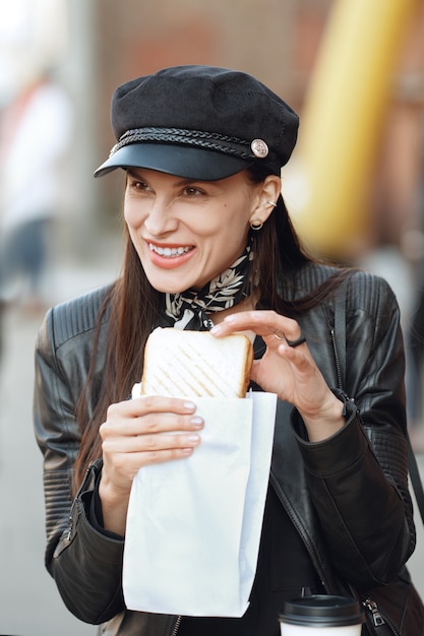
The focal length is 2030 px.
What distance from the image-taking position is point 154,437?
3380mm

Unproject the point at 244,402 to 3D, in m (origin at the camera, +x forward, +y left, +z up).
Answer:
(3.38, -0.05, -0.14)

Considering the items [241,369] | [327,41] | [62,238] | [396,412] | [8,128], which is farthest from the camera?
[62,238]

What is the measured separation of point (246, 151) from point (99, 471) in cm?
68

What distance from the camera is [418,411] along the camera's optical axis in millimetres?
10992

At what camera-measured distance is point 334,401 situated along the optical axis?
3.61m

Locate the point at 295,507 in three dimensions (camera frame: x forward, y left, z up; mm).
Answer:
(3958, -163, -370)

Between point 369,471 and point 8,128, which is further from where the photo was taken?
point 8,128

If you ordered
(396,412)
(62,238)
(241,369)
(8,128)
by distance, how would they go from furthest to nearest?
(62,238) > (8,128) > (396,412) > (241,369)

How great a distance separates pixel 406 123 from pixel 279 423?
19.8 meters

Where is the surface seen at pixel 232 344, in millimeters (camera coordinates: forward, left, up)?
(3587, -36, -48)

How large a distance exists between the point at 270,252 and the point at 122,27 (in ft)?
76.9

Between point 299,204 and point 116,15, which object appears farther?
point 116,15

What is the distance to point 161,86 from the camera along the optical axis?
386cm

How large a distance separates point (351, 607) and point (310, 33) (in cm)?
2340

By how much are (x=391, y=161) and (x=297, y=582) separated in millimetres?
19910

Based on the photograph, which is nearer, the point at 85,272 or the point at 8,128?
the point at 8,128

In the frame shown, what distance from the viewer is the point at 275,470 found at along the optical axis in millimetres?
4024

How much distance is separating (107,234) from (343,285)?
22.1 meters

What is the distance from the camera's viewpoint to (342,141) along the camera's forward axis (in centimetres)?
1715

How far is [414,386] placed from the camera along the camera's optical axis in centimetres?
1083

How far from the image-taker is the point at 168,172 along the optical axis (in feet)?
12.1

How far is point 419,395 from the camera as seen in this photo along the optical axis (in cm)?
1097
